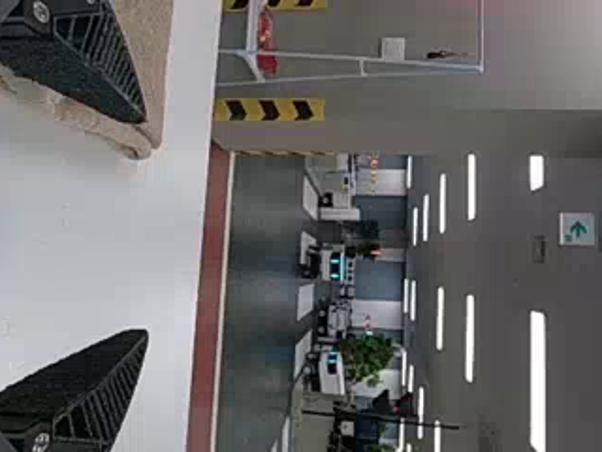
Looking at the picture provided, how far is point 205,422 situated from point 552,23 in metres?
3.34

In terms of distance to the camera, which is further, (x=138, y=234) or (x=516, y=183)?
(x=516, y=183)

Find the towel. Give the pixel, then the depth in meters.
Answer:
[149, 57], 0.407 meters

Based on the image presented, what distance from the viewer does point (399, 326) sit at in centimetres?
1014.4

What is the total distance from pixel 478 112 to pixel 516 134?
1.394 ft

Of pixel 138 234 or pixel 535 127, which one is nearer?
pixel 138 234

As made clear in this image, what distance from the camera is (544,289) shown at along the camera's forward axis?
3.66 m

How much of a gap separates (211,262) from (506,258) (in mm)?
3515

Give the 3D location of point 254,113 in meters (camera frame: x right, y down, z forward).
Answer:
(-0.259, -0.630, 2.299)

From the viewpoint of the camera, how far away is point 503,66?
2.07m

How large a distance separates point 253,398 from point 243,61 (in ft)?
10.98

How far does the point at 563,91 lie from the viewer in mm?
2006

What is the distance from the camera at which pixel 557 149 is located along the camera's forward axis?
255.8 cm

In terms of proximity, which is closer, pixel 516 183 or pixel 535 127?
pixel 535 127

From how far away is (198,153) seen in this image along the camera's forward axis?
0.60 meters

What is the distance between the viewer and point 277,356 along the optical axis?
17.450 feet

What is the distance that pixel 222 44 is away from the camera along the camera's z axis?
91.85 inches

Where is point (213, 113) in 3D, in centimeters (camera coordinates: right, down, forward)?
(-49.8, -63.8, 233.0)
